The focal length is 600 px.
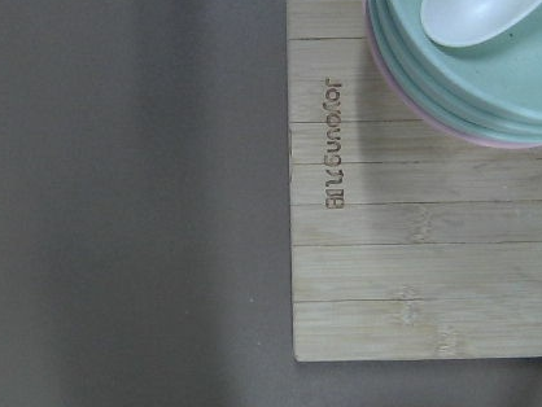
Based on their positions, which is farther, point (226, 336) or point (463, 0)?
point (226, 336)

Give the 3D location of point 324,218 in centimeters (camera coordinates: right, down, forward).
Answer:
(2.9, 0.8, 32.4)

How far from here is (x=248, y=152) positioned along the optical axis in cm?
33.6

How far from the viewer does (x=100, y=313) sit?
13.45 inches

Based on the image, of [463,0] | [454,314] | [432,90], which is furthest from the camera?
[454,314]

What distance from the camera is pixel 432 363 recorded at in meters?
0.34

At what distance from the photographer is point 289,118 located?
325mm

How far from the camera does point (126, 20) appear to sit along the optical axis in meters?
0.34

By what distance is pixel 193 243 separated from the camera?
1.111 ft

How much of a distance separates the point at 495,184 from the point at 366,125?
77 mm

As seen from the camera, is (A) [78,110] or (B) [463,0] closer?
(B) [463,0]

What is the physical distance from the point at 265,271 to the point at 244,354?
0.05m

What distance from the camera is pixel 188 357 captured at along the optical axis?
13.40 inches

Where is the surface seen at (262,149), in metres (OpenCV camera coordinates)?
(-0.005, -0.030, 0.335)

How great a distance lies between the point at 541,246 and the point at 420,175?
77 mm

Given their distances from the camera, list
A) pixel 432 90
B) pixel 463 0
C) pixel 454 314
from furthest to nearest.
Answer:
pixel 454 314, pixel 463 0, pixel 432 90

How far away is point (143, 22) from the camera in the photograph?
33.6cm

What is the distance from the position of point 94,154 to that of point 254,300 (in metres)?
0.12

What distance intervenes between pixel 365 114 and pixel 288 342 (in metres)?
0.13

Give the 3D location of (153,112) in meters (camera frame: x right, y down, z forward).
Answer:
(-0.066, -0.051, 0.338)

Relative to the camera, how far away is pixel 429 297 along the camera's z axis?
0.32 m

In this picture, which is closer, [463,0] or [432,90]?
[432,90]

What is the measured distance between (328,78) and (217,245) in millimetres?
111
